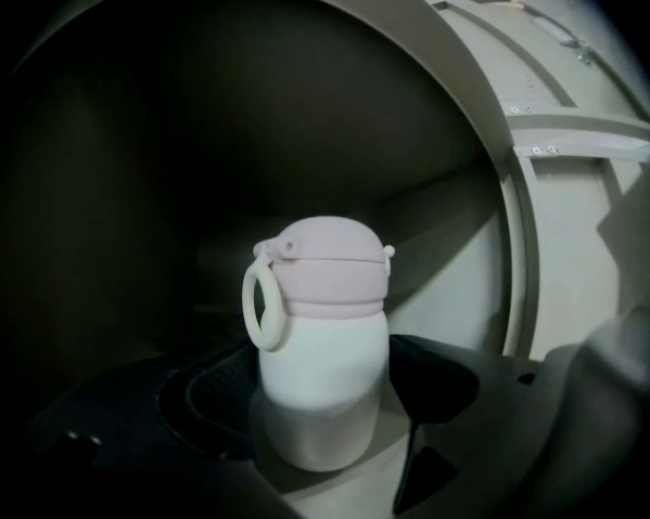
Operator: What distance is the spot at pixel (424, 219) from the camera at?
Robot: approx. 7.5 inches
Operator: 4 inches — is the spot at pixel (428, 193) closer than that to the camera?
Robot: no
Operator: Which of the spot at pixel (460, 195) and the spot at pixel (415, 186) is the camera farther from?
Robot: the spot at pixel (415, 186)
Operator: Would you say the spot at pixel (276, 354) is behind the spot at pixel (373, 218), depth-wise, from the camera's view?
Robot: no
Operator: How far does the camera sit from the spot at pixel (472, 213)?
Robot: approx. 5.4 inches
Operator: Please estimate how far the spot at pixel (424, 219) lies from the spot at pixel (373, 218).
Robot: approx. 4.1 inches
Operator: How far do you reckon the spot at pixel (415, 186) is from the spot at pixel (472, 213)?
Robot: approx. 3.1 inches
